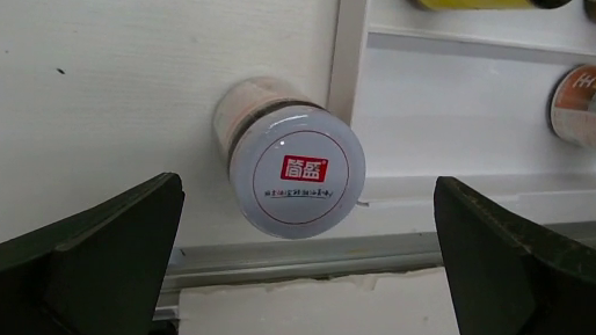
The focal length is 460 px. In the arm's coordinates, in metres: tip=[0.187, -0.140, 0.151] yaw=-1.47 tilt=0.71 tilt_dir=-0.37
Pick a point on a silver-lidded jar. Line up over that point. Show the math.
Silver-lidded jar: at (296, 170)
Going straight down, the gripper lands at: (269, 147)
Gap right in the image ≈ 0.011 m
Gap up in the image ≈ -0.012 m
Image right, in the arm's axes = (cos(yaw), sin(yaw)) = (cos(-1.47), sin(-1.47)) = (0.101, -0.995)
Image up, in the arm's axes = (-sin(yaw), cos(yaw)) = (0.995, 0.101)
Move = gap right × image right + gap up × image up = 0.011 × (0.101, -0.995) + (-0.012) × (0.995, 0.101) = (-0.011, -0.012) m
Target = tip + move = (0.187, -0.140) + (-0.011, -0.012) = (0.176, -0.152) m
Length of the move = √((-0.011)² + (-0.012)²) = 0.016 m
Lined up before the move (within 0.02 m)? 0.016 < 0.02, so yes
